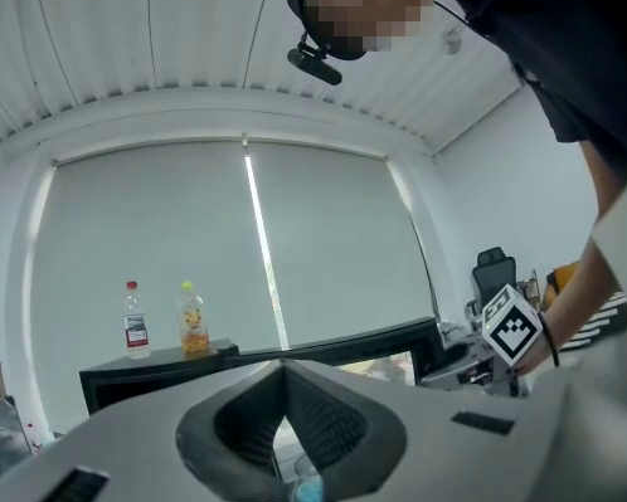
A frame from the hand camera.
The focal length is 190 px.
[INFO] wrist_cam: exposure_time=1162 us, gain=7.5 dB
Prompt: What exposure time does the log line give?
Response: The log line gives an exposure time of 1162 us.

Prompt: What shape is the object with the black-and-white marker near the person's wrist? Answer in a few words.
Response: Roughly a cube

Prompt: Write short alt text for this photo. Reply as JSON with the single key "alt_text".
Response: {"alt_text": "Wide-angle view past gripper jaws of a room with two plastic bottles in front of pale window blinds and a person leaning in at the right"}

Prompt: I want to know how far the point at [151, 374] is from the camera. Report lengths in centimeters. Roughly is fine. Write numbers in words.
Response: twenty-six centimetres

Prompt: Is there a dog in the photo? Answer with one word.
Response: No

